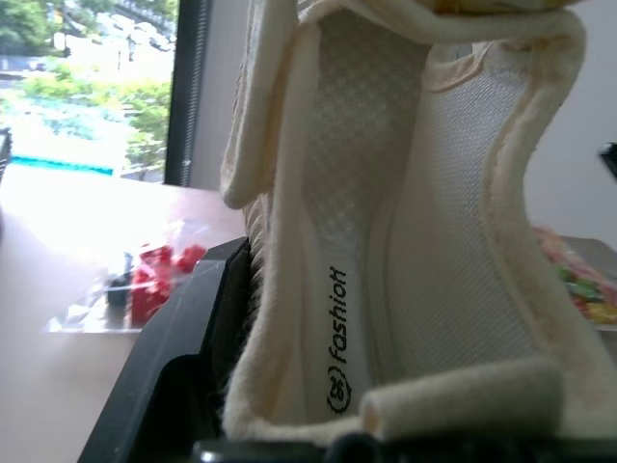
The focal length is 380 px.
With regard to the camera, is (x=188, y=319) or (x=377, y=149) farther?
(x=377, y=149)

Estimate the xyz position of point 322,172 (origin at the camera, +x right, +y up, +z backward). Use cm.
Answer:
(0.4, 1.8, -11.6)

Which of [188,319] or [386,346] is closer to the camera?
[188,319]

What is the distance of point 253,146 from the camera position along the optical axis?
71mm

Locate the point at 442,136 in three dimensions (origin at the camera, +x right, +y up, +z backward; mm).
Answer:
(33, 23, -92)

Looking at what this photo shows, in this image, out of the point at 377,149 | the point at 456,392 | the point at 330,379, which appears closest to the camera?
the point at 456,392

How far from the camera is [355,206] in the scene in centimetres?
11.7

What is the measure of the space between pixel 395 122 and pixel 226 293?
73mm

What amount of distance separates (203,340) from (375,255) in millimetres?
61

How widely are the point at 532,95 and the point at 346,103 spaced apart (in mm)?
53

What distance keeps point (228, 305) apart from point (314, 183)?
2.16 inches

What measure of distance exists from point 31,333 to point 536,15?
0.351 meters

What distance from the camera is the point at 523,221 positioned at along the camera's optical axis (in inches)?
2.63

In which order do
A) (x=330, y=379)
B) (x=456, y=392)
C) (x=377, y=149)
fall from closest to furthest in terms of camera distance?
(x=456, y=392) < (x=330, y=379) < (x=377, y=149)

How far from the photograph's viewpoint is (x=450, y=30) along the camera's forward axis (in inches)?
2.61

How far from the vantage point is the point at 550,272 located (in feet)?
0.220

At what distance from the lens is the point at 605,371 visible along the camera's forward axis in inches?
2.43

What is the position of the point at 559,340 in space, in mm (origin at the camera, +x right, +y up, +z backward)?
(45, -19, -66)

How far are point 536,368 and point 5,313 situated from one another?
357 millimetres

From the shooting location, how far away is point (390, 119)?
112mm

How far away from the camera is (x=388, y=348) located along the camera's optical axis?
93mm

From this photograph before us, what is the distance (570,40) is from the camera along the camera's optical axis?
2.54 inches
